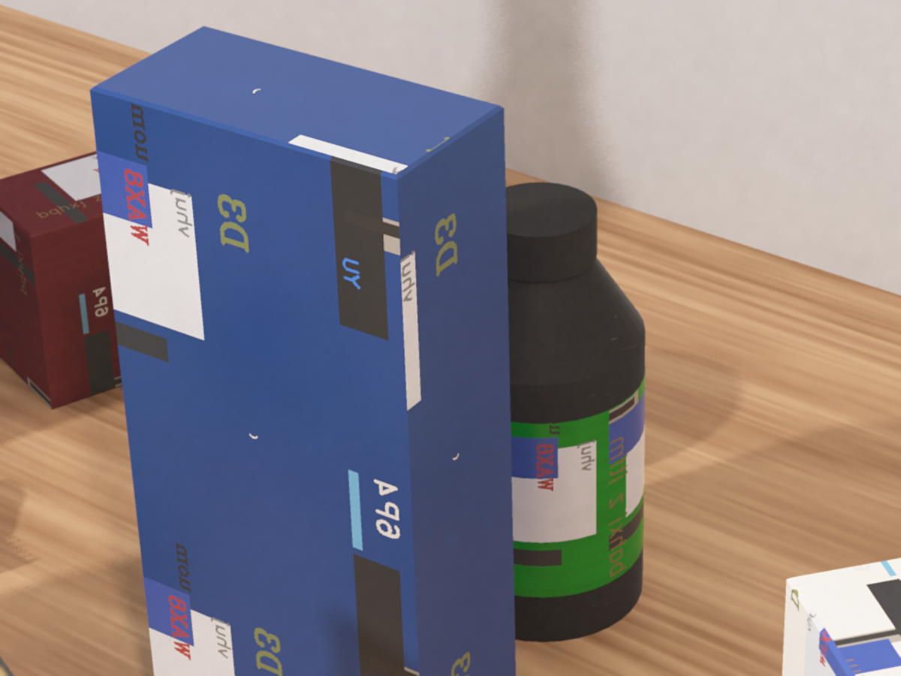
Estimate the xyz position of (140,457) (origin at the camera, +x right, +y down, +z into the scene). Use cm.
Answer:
(-7.4, 2.8, 62.1)

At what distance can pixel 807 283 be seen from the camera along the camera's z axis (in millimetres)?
866

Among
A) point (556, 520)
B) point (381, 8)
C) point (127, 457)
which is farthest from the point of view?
point (381, 8)

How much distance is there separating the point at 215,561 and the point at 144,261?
0.08 metres

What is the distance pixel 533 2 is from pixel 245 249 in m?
0.36

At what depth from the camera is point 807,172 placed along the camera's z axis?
0.86 metres

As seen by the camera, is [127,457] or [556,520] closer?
[556,520]

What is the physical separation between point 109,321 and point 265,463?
0.22 metres

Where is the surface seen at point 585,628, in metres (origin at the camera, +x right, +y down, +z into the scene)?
(0.036, 0.078, 0.702)

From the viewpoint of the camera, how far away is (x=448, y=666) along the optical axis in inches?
23.93

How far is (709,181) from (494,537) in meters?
0.31

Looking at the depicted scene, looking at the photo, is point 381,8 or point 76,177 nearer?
point 76,177

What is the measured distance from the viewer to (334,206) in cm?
54.6

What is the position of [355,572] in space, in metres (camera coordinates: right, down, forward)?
(-0.022, 0.054, 0.594)

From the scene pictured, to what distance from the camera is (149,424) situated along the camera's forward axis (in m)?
0.61

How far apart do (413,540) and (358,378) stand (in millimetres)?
40

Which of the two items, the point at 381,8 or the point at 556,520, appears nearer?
the point at 556,520

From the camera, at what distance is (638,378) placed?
67.9cm

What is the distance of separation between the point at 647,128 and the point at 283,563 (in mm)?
331

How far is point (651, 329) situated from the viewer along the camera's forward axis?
0.84m

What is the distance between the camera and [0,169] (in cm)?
95.6

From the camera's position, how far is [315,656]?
61.6 cm

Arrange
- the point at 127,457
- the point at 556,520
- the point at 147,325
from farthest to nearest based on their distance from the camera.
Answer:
the point at 127,457 → the point at 556,520 → the point at 147,325
